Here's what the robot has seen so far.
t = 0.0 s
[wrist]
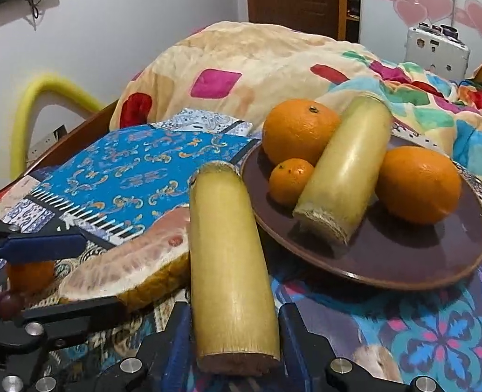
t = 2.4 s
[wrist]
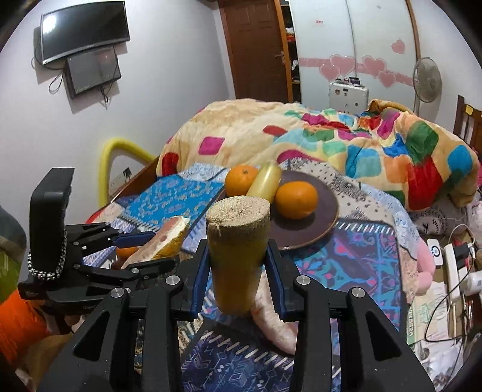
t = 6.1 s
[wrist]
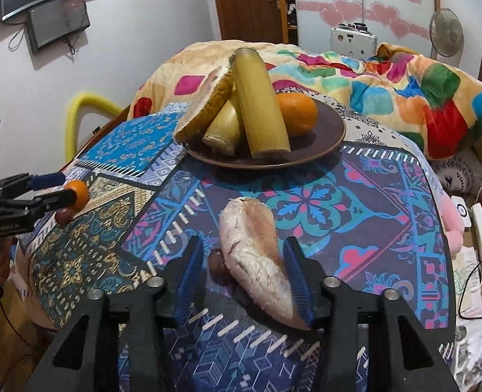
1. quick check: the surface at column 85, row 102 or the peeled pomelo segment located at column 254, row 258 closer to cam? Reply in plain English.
Should be the peeled pomelo segment located at column 254, row 258.
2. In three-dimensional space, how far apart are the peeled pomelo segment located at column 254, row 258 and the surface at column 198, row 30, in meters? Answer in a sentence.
I get 2.634 metres.
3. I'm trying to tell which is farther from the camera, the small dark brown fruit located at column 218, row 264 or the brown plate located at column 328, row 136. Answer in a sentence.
The brown plate is the farther one.
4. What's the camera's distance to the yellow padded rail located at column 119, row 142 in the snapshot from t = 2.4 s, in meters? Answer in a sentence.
It's roughly 1.097 metres from the lens.
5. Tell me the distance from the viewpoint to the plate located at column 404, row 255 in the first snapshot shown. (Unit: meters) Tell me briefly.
Roughly 0.157 metres.
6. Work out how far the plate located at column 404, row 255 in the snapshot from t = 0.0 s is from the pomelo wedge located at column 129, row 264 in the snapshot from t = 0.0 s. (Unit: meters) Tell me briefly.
Just about 0.164 metres.
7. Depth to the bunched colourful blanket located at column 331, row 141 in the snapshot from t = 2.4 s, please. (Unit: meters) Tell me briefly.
Roughly 0.537 metres from the viewpoint.
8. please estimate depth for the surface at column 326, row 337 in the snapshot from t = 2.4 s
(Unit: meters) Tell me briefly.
About 0.043 metres.
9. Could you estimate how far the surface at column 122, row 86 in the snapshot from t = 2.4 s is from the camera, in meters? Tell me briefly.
Looks like 1.021 metres.
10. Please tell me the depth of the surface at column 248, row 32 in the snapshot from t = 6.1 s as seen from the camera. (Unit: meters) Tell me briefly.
Somewhere near 2.001 metres.
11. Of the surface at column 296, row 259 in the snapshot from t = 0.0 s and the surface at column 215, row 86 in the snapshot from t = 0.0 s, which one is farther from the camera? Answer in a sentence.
The surface at column 215, row 86 in the snapshot from t = 0.0 s is deeper.
